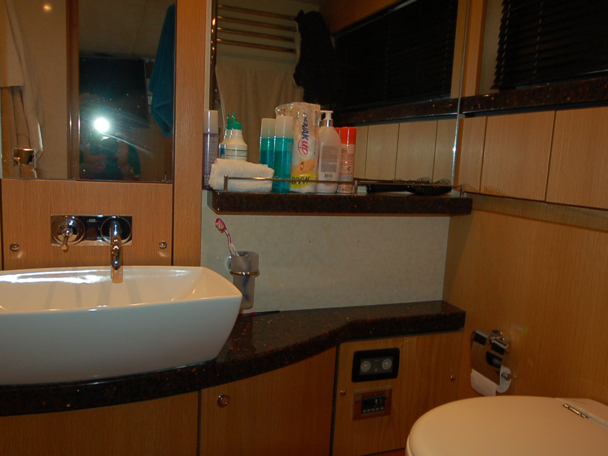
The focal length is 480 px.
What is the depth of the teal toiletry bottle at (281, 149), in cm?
117.0
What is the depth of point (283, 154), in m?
1.15
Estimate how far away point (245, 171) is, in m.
1.11
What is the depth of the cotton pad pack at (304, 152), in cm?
119.7
